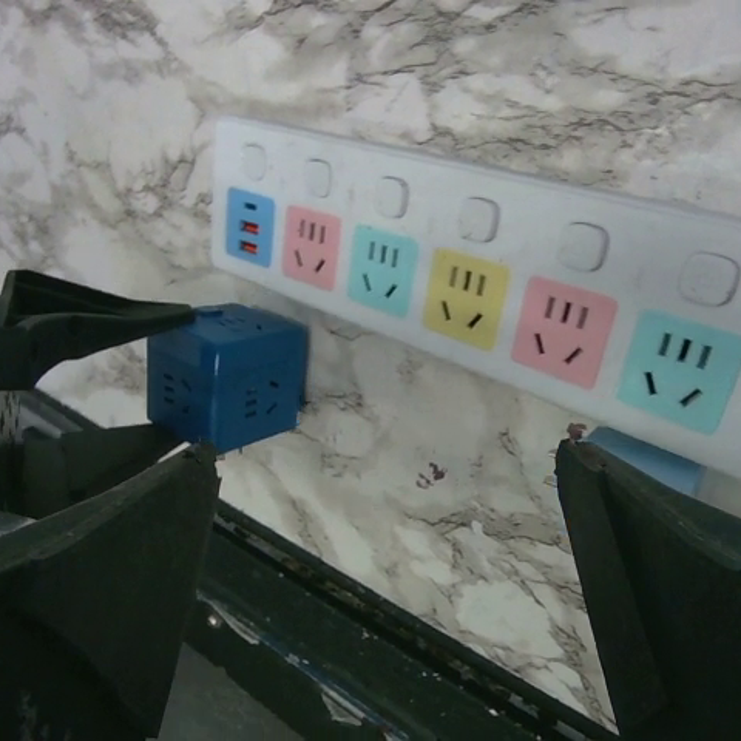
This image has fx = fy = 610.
Trading the positions of the blue cube @ (226, 375) and the strip @ (534, 301), which of them, the strip @ (534, 301) or the blue cube @ (226, 375), moves to the right? the blue cube
If the image is split into two equal columns numbered 0 and 1 from the left, which holds the strip @ (534, 301), column 0 or column 1? column 1
